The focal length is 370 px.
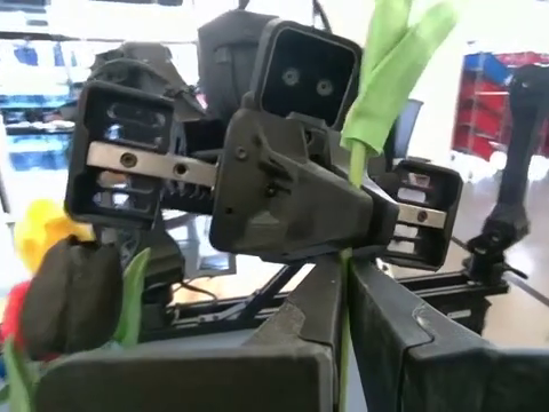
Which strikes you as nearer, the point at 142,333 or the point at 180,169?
the point at 180,169

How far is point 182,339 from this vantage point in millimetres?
597

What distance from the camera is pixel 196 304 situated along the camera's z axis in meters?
0.641

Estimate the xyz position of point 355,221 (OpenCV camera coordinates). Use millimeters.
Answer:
(26, 5, 115)

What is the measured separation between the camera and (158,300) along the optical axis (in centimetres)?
57.9

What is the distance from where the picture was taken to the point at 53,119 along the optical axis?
345.6cm

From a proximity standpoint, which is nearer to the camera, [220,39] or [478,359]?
[478,359]

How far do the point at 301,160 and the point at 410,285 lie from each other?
0.604 meters

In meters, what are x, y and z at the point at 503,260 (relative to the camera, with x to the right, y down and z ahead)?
(0.428, 0.102, 0.650)

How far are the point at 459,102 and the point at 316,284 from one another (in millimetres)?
4684

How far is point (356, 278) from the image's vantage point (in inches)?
3.44

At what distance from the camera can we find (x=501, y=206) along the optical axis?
63.1cm

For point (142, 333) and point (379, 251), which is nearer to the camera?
point (379, 251)

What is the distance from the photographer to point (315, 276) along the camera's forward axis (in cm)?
8.9

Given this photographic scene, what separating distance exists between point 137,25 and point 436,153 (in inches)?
130.66

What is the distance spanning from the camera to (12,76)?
3382 millimetres

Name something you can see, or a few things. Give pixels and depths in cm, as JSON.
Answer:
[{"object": "green leaf", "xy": [389, 69], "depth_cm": 10.4}]

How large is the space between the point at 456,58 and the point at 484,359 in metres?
4.656
